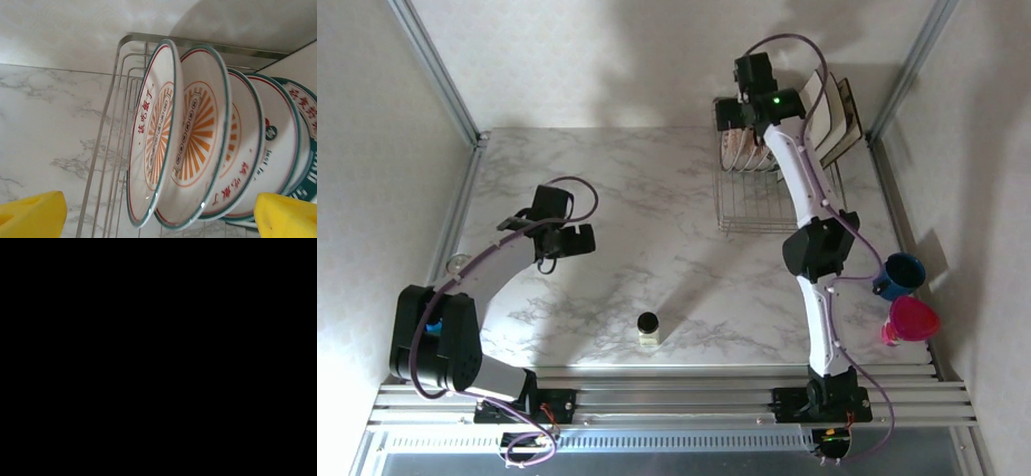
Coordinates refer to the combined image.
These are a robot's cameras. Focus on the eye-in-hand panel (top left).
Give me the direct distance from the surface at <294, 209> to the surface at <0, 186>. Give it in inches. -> Roughly 14.8 inches
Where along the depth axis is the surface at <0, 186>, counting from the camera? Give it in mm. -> Roughly 309 millimetres
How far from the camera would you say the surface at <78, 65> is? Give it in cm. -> Roughly 37.0 centimetres
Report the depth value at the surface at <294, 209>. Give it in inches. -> Roughly 2.8 inches
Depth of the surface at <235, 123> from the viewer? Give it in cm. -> Roughly 22.6 centimetres
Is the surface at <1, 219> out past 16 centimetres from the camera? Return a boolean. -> False
